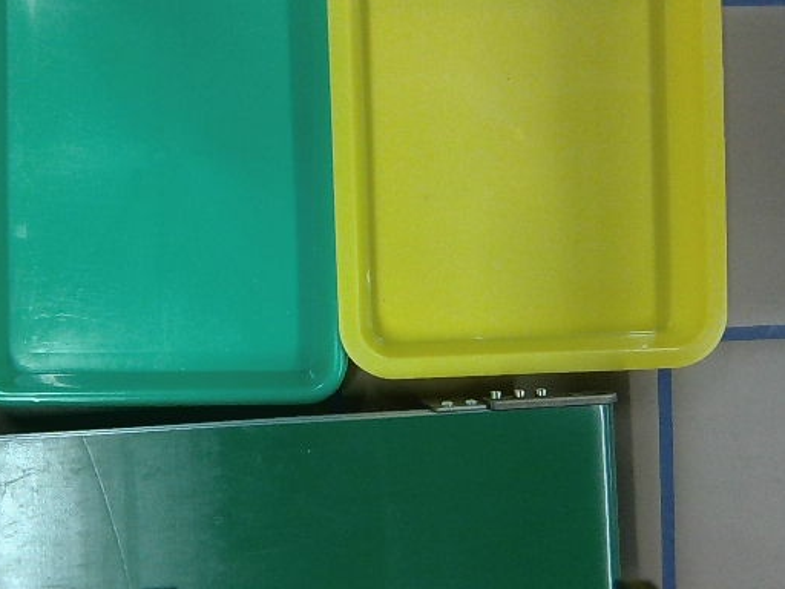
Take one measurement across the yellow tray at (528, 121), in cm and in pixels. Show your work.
Physical size ≈ 26.3 cm
Opposite edges: (336, 177), (722, 168)
Size in pixels = sqrt((722 - 336)^2 + (177 - 168)^2) = 386 px
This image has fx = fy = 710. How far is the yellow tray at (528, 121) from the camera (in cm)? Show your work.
Distance from the camera = focal length * physical size / size in pixels = 710 * 26.3 / 386 = 48.4 cm
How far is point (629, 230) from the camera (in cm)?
50.9
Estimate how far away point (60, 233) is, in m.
0.488
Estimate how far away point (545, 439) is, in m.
0.440
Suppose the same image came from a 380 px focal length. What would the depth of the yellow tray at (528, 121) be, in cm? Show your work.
Distance from the camera = focal length * physical size / size in pixels = 380 * 26.3 / 386 = 25.9 cm
